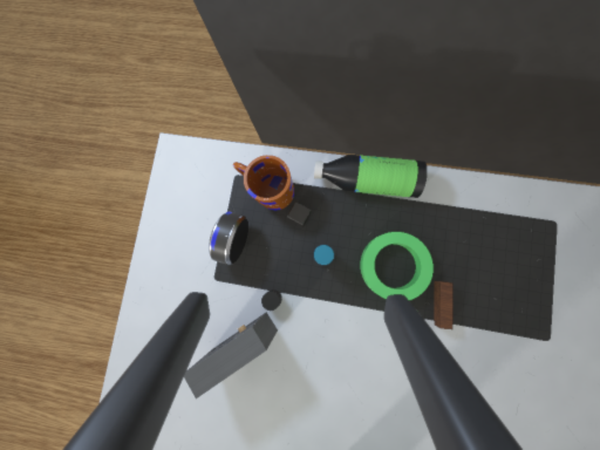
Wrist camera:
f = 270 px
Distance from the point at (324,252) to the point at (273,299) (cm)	12.0 centimeters
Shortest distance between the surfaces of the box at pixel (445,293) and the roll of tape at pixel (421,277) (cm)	1.5 centimeters
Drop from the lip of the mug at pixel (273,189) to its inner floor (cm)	8.4 centimeters
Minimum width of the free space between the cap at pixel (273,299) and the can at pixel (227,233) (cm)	7.2 centimeters
